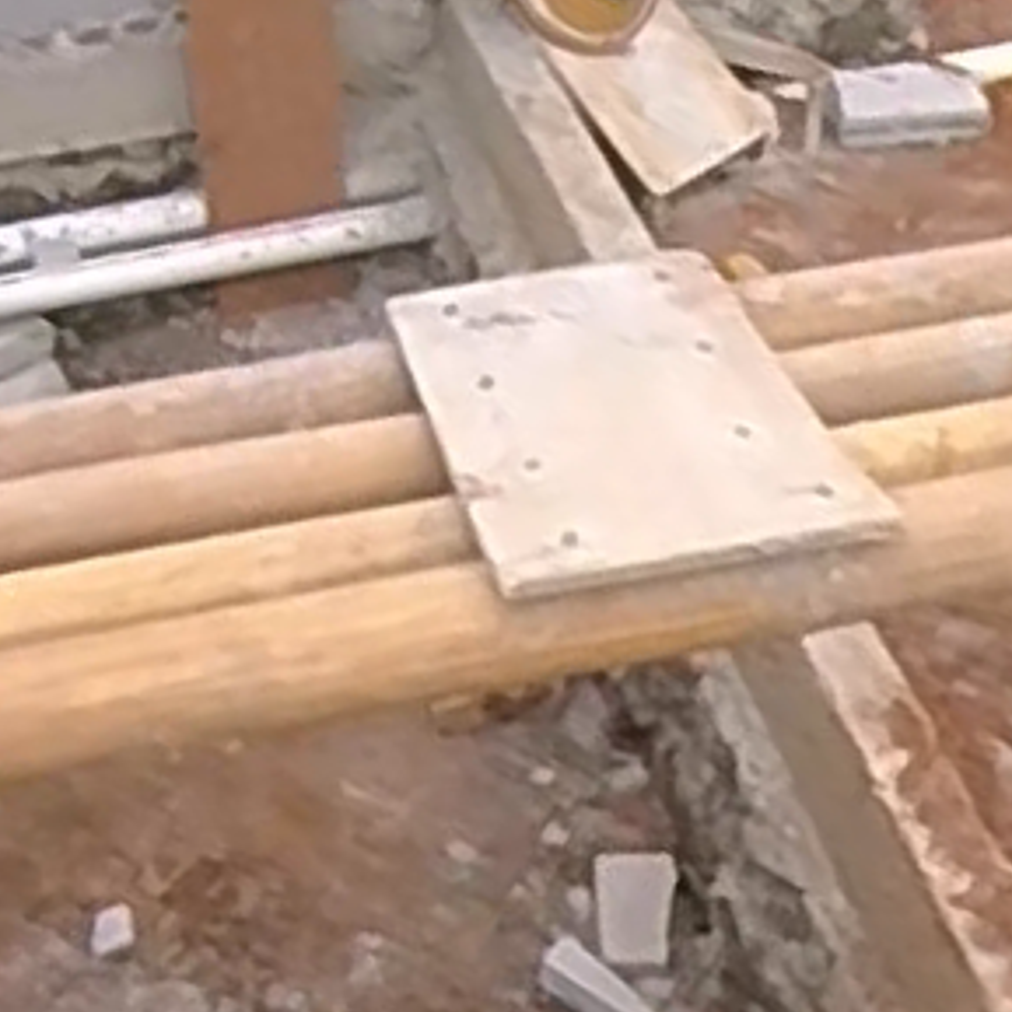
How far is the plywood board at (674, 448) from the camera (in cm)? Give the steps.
Endpoints: (387, 303), (898, 520)
Physical size ≈ 26.4 cm
Size in the image = √((898 - 387)² + (520 - 303)²) = 555 px
Focal length ≈ 2060 px
Depth = focal length · physical size / size in the image = 2060 · 26.4 / 555 = 98.0 cm
